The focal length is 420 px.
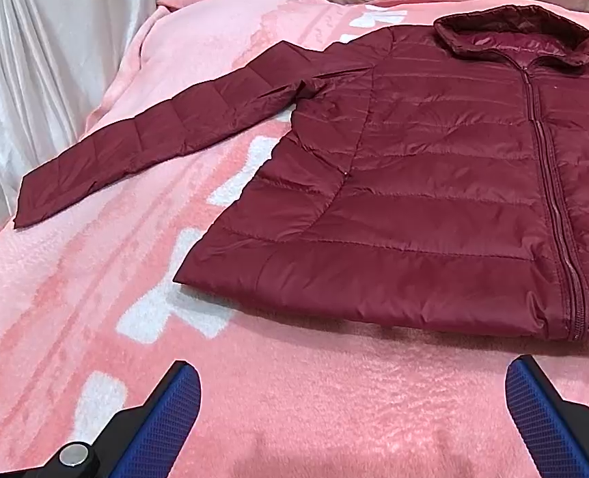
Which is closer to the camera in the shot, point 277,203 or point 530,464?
point 530,464

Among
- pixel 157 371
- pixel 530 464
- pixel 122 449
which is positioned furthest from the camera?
pixel 157 371

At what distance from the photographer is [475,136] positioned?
35.2cm

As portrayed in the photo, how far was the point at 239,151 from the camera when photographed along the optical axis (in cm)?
44.5

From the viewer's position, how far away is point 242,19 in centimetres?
64.7

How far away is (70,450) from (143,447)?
0.017 metres

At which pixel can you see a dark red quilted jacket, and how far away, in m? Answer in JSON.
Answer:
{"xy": [490, 197], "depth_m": 0.288}

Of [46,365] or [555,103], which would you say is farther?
[555,103]

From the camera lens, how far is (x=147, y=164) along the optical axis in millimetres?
465

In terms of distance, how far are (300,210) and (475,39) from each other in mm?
436

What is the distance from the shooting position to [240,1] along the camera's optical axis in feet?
2.272

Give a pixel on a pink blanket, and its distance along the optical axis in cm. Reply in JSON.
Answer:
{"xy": [354, 443], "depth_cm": 20.7}

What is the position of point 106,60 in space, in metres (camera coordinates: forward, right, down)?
(0.661, -0.345, -0.317)

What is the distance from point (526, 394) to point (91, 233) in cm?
41.6

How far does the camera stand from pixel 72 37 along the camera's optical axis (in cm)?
56.9

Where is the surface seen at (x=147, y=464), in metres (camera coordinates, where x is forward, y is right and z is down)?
(0.080, -0.034, 0.049)

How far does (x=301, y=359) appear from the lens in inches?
9.94

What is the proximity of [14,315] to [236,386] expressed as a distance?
0.862 ft

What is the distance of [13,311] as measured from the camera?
1.151 feet
